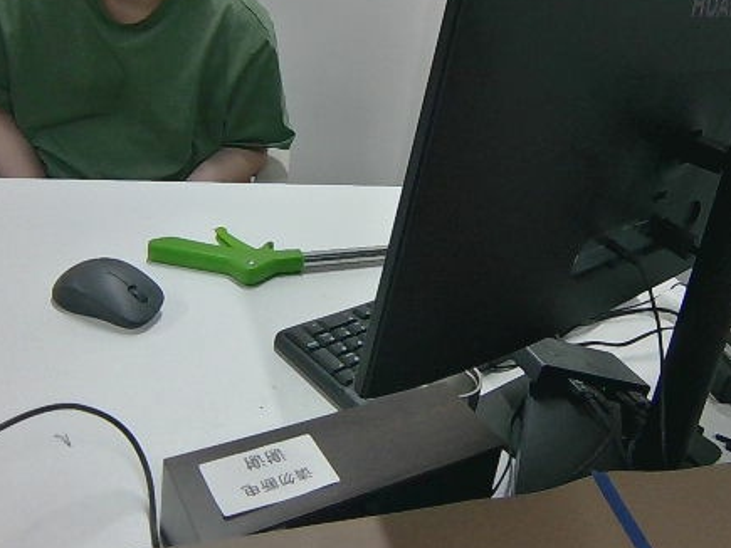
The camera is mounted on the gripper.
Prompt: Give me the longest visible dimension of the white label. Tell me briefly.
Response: Measured along its longest side, the white label is about 7.7 centimetres.

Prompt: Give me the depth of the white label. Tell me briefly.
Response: From the viewpoint of this photo, the white label is 51.5 centimetres away.

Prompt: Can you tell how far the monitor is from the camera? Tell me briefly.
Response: The monitor has a depth from the camera of 47.8 centimetres.

